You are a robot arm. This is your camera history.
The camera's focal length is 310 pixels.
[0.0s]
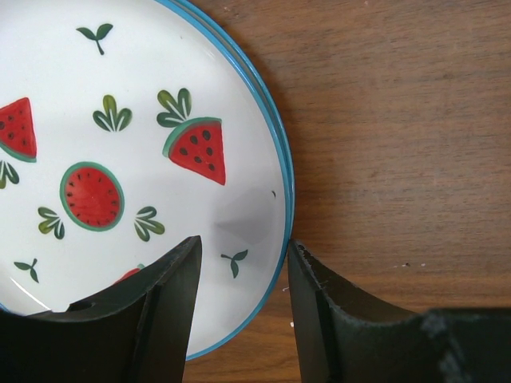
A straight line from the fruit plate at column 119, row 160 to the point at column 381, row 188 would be 138 mm long.
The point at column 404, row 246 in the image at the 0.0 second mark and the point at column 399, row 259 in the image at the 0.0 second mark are 8 mm apart.
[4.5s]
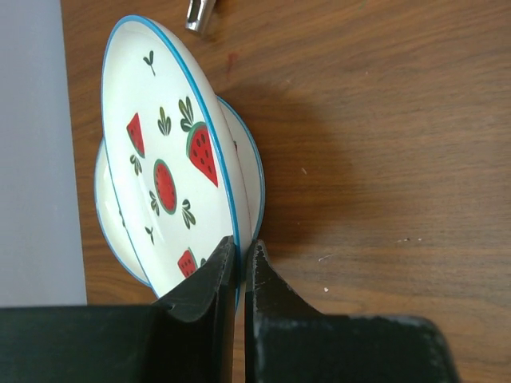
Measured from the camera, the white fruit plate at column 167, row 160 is 208 mm away.
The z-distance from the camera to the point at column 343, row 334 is 32 mm.
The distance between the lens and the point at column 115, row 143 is 249 mm.
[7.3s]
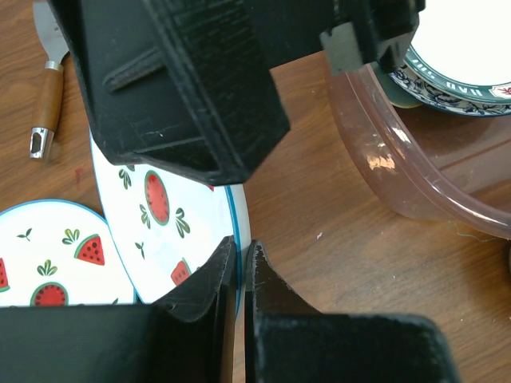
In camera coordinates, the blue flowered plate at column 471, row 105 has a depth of 301 mm.
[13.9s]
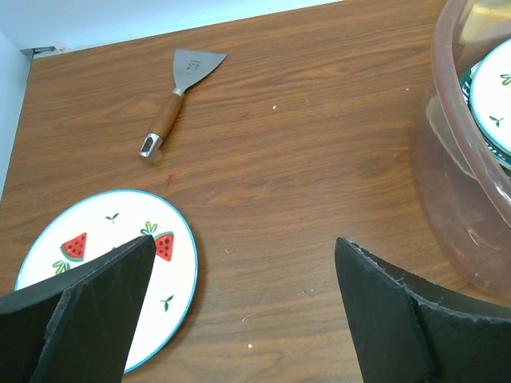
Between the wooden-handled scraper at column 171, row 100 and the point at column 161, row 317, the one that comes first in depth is the point at column 161, row 317.
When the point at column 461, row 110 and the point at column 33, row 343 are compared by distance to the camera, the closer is the point at column 33, row 343.
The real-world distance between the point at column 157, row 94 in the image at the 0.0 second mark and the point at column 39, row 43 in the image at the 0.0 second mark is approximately 63 mm.
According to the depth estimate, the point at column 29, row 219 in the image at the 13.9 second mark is 399 mm from the camera.
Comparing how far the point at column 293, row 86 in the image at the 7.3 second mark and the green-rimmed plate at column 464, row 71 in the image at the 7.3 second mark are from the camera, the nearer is the green-rimmed plate at column 464, row 71 in the image at the 7.3 second mark.
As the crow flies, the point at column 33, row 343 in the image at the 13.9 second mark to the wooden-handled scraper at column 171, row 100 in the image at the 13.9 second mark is 412 mm.
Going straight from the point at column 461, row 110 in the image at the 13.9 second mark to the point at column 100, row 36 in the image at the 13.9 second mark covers 585 mm.
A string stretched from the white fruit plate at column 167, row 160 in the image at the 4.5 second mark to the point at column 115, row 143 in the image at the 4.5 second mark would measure 71 mm.
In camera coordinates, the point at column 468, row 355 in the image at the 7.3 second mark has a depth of 309 mm.
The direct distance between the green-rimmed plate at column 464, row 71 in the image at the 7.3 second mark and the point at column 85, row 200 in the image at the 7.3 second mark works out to 427 mm.
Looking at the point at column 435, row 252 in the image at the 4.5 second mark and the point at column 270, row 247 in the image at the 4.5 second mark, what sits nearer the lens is the point at column 435, row 252 in the image at the 4.5 second mark.
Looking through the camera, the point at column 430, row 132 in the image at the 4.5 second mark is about 227 mm away.
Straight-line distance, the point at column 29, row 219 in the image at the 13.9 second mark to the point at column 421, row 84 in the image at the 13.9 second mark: 564 mm.
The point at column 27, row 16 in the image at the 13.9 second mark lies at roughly 513 mm from the camera.
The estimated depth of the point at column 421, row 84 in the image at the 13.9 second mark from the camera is 441 mm.
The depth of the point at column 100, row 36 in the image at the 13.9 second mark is 551 mm.
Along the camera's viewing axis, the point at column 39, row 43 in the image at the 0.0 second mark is 150 mm out.
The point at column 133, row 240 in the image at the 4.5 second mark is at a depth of 253 mm.
